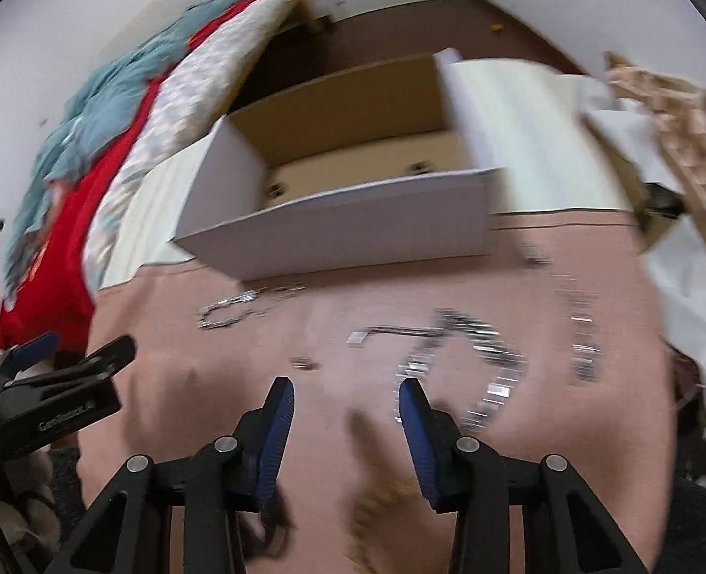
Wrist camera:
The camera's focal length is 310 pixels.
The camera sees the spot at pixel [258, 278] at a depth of 22 centimetres.
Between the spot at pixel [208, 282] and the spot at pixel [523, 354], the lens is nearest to the spot at pixel [523, 354].
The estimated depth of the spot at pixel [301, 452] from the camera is 16 centimetres.
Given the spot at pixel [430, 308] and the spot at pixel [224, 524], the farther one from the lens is the spot at pixel [430, 308].
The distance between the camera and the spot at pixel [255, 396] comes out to 19 centimetres.
